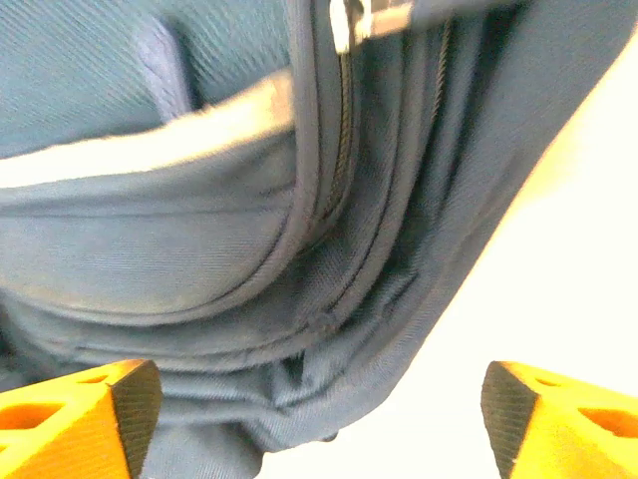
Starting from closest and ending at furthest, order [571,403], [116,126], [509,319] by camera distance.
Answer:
[571,403]
[116,126]
[509,319]

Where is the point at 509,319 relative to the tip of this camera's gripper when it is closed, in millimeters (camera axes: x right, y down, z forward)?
(67, -5, 43)

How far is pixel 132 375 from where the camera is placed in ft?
0.272

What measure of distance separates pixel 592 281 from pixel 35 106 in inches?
7.07

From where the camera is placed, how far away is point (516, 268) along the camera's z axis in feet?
0.441

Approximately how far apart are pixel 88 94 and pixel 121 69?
0.013m

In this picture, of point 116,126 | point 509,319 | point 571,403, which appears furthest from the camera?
point 509,319

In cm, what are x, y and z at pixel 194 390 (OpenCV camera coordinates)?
(-4.7, 6.0, 15.2)

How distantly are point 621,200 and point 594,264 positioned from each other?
21 millimetres

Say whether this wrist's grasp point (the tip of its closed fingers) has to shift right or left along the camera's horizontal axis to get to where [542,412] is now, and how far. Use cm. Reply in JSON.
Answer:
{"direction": "right", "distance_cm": 4.0}

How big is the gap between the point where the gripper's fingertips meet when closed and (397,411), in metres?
0.081

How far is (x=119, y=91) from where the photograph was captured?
0.108m

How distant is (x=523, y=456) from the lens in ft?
0.251

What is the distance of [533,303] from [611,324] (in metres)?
0.022

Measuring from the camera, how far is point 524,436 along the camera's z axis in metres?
0.076

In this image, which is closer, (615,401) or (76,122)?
(615,401)

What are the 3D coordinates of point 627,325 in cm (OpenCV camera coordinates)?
(9.7, 2.8, 12.1)

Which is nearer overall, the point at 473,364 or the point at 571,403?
the point at 571,403

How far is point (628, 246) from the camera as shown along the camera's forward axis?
120 millimetres

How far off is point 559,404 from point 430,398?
0.090 meters

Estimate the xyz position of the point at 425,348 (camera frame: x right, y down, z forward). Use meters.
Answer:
(0.042, 0.043, 0.151)

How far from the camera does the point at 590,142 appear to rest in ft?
0.400

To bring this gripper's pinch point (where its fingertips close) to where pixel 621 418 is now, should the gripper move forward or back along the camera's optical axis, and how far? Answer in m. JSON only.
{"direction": "back", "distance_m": 0.024}

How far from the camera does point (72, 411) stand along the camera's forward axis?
67mm

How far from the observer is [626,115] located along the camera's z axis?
11.7 centimetres

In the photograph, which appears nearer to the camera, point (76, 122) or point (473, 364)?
point (76, 122)

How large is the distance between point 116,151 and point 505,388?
0.118 meters
